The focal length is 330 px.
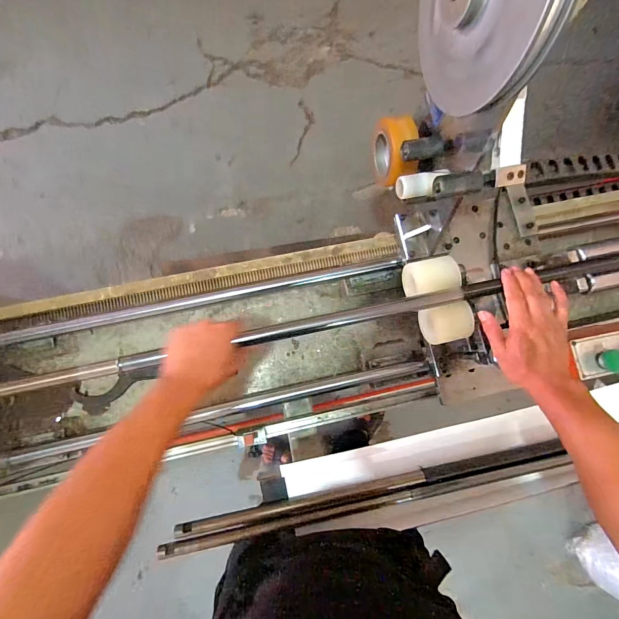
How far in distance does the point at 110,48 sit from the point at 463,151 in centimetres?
207.9

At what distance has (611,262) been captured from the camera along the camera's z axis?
56.5cm

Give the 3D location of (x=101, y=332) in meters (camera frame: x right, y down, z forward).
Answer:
(-0.472, 0.052, 0.751)

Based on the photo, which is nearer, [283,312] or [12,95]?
[283,312]

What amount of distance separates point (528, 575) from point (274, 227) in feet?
6.199

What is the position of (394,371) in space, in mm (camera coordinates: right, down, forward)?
(192, 140, 750)

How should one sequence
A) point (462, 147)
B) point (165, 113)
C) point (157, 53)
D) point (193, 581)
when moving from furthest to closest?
point (157, 53) → point (165, 113) → point (193, 581) → point (462, 147)

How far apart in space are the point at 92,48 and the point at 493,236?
217.8 cm

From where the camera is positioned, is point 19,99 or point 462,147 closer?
point 462,147

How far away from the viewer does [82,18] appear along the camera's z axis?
169.3cm

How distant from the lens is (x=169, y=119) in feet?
5.148

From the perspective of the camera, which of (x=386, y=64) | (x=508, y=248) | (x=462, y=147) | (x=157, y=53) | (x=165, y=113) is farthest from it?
(x=386, y=64)

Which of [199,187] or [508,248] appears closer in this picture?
[508,248]

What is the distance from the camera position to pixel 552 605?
132.3 centimetres

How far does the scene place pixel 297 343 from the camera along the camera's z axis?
76.0cm

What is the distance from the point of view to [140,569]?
4.319ft

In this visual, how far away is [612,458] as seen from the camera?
38.1cm

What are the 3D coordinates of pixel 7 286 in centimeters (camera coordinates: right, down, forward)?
(-131.2, -10.2, 143.7)

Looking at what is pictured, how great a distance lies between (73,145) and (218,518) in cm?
168.6

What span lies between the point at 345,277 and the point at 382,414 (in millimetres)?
834

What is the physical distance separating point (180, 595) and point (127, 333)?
4.284ft

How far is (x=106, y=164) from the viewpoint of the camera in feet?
4.937

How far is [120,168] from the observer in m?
1.511
